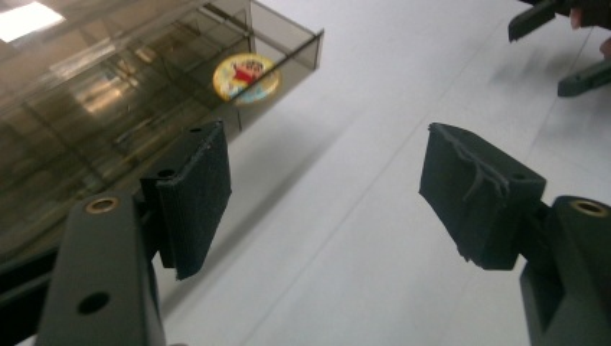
Which object lies further away from the lens, pixel (309, 216) or pixel (494, 120)?
=> Pixel (494, 120).
Depth to pixel (255, 300), please.
=> About 199mm.
Could you check which is nearer to the camera, pixel (172, 208) or pixel (408, 317)?
=> Pixel (172, 208).
Pixel (424, 29) is how far from the camera?
=> About 376mm.
How far does pixel (320, 293) lie from the point of view of this shot?
=> About 203mm.
